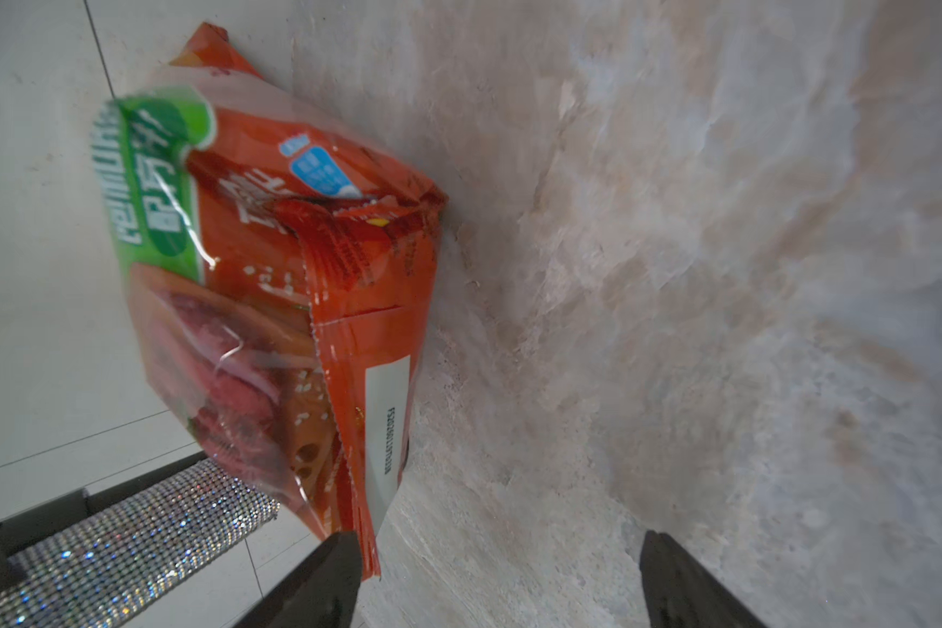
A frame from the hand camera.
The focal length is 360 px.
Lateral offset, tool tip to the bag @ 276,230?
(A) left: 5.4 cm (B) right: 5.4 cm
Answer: A
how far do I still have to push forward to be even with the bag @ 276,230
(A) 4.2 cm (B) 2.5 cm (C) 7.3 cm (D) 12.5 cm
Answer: B
